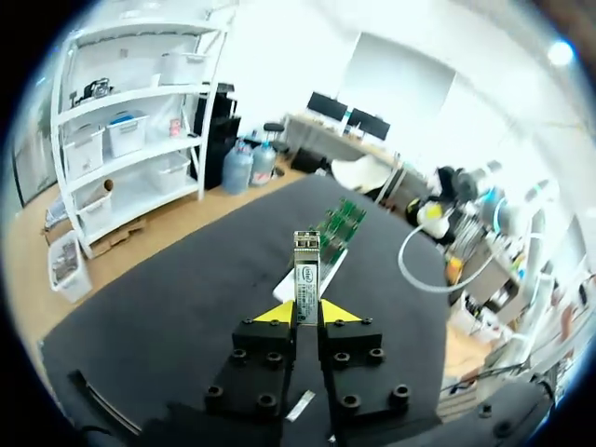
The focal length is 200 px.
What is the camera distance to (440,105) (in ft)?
6.33

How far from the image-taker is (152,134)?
1.05 metres

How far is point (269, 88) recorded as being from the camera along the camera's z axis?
1.94 meters

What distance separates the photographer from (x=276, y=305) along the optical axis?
1.098ft

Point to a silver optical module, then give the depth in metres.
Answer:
[306, 272], 0.112 metres

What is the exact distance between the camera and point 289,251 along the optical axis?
1.478 ft

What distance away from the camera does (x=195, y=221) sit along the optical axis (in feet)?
4.53

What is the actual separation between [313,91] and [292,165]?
1.25m

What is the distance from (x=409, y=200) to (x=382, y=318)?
98.98 inches

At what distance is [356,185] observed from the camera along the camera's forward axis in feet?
6.59

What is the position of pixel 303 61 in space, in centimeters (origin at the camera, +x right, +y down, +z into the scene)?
(-5.0, -231.6, 201.1)

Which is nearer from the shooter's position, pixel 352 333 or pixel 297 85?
pixel 352 333

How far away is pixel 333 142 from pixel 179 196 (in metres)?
2.36

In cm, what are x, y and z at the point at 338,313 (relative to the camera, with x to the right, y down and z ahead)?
(1.7, 4.5, 9.5)

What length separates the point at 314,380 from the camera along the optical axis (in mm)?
242

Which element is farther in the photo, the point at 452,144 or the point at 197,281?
the point at 452,144

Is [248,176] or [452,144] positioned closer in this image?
[248,176]

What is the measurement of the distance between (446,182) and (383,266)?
0.30 meters
